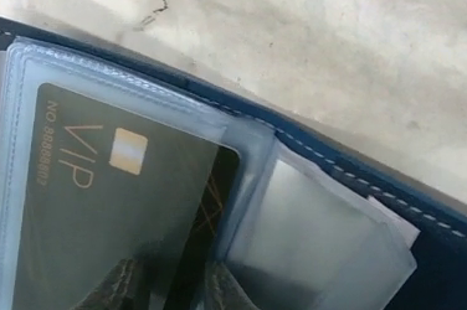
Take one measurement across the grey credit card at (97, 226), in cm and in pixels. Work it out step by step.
Physical size ~ 4.6 cm
Opposite edges: (25, 202), (180, 255)
Size in pixels = sqrt((180 - 25)**2 + (255 - 202)**2) = 164 px
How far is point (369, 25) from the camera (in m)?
0.113
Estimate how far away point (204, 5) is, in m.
0.132
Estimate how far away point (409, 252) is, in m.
0.115
